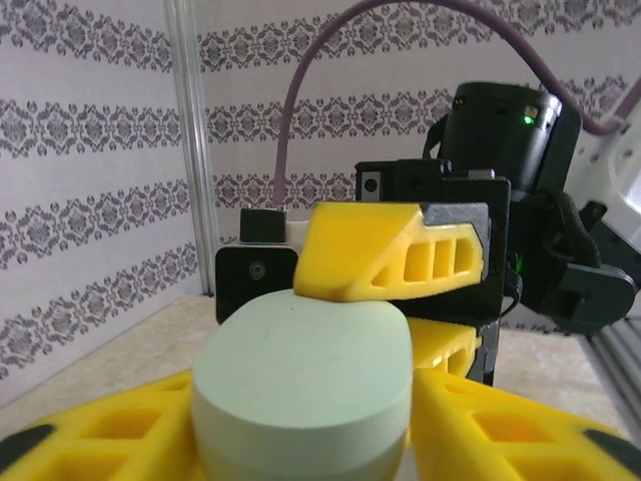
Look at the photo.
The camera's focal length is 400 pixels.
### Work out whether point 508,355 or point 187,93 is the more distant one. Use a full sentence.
When point 508,355 and point 187,93 are compared by camera distance, the farther is point 187,93.

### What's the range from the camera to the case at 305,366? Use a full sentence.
The z-distance from the camera to the case at 305,366 is 6.8 centimetres.

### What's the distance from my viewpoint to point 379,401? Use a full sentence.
Point 379,401 has a depth from the camera of 6.1 centimetres.

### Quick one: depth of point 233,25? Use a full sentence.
Point 233,25 has a depth from the camera of 72.0 centimetres.

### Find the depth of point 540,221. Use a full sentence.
The range from the camera to point 540,221 is 23.1 centimetres.

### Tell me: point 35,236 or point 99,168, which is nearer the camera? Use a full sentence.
Between point 35,236 and point 99,168, the one more in the foreground is point 35,236.

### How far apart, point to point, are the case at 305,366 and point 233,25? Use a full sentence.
The segment joining the case at 305,366 and point 233,25 has a length of 79.1 centimetres.

